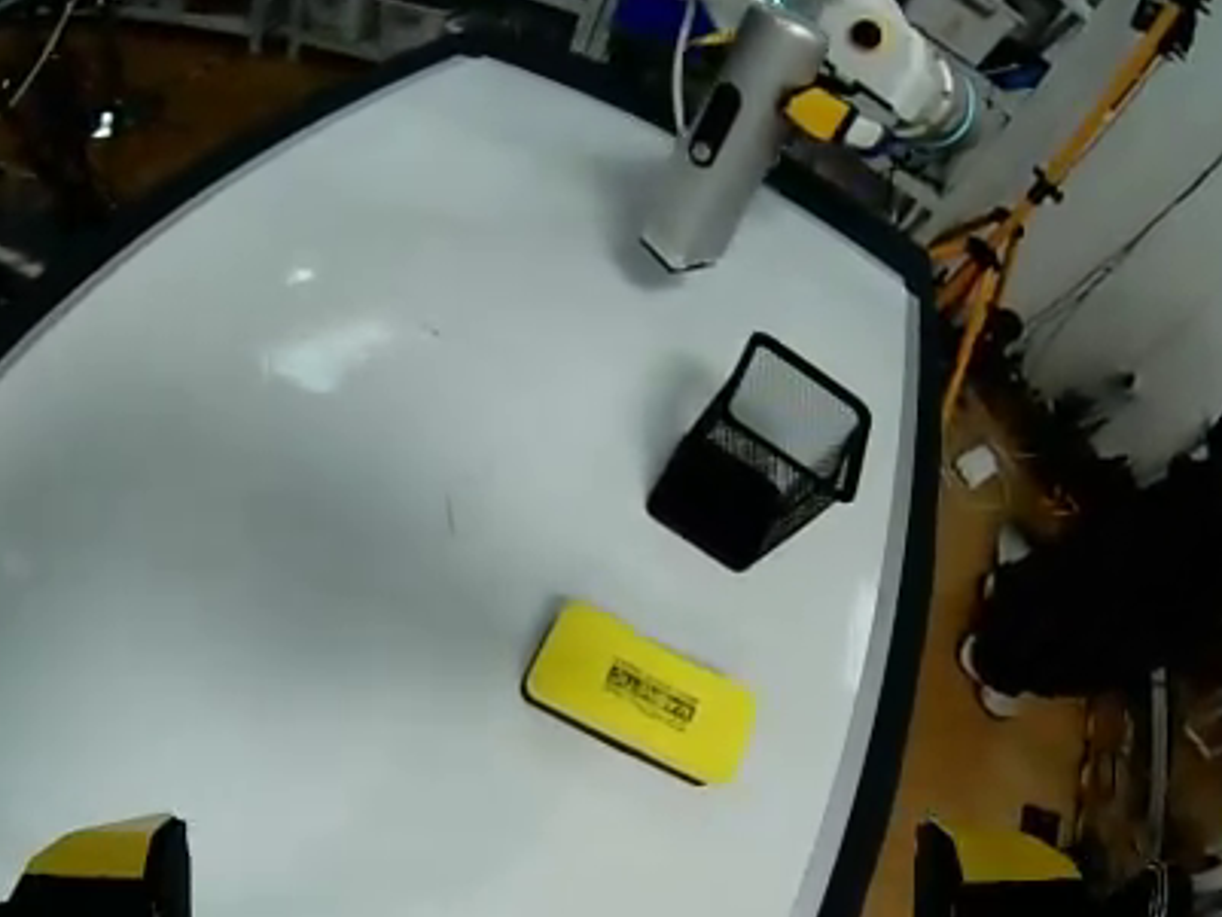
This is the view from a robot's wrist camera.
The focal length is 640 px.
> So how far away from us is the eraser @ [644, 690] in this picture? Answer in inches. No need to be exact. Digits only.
12
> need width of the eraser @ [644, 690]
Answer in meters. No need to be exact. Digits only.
0.05
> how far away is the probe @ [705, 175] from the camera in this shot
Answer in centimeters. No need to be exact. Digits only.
32
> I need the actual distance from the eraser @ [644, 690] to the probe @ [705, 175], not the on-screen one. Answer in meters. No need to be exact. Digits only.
0.29
